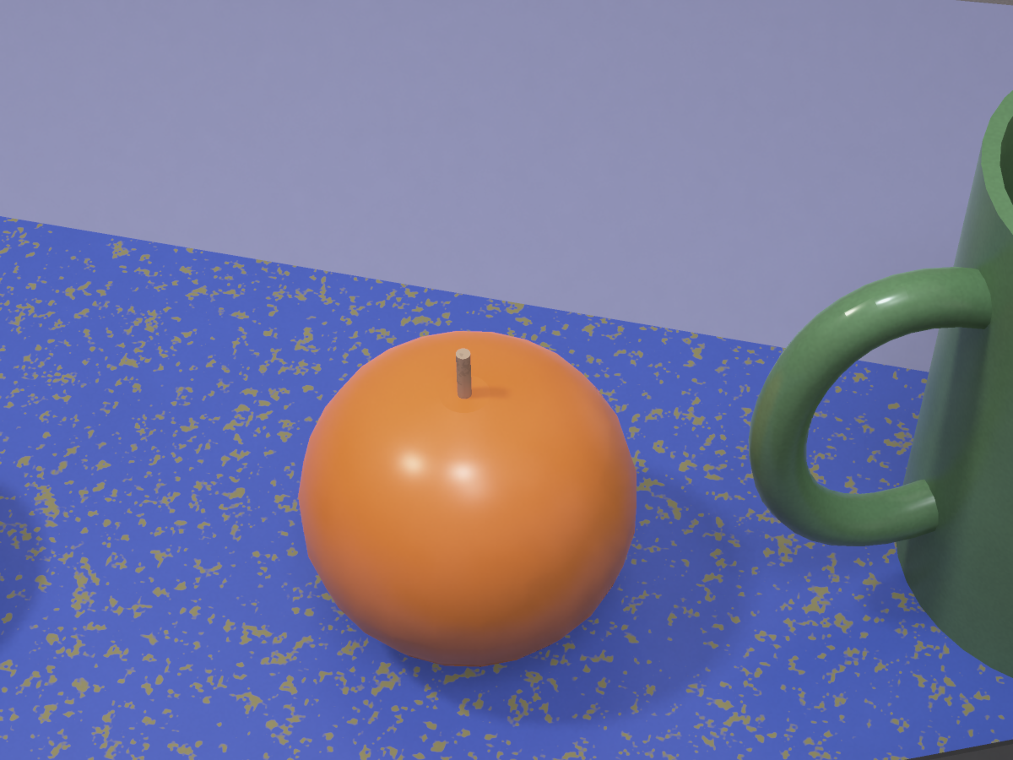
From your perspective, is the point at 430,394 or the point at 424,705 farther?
the point at 424,705

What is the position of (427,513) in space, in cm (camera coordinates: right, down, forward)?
(-1.3, 2.2, 32.0)

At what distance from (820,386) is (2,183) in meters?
0.23

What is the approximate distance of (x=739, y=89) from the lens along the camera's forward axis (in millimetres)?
473

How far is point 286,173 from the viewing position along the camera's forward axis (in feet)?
1.49

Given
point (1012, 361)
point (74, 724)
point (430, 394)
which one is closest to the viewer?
point (1012, 361)

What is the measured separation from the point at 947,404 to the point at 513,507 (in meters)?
0.08

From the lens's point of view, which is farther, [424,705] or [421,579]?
[424,705]

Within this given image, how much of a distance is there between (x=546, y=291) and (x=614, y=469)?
0.10m

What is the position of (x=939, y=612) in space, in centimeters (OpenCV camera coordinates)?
(8.3, 4.4, 36.1)

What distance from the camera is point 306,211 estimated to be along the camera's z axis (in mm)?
444

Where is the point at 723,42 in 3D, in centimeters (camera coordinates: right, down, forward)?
(5.6, -8.6, 48.6)

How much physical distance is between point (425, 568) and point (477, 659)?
2.5 cm

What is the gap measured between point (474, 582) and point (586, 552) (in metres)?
0.02

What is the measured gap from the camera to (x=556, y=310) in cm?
42.2

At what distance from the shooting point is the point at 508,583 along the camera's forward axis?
1.057 feet

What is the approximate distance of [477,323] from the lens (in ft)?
1.38

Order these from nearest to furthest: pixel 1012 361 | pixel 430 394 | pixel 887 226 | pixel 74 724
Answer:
pixel 1012 361 < pixel 430 394 < pixel 74 724 < pixel 887 226

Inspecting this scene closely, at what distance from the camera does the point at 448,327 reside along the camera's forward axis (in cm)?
41.8

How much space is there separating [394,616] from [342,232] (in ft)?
0.44

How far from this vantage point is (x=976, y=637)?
0.35 metres

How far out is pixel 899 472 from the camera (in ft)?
1.28

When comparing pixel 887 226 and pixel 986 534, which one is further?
pixel 887 226
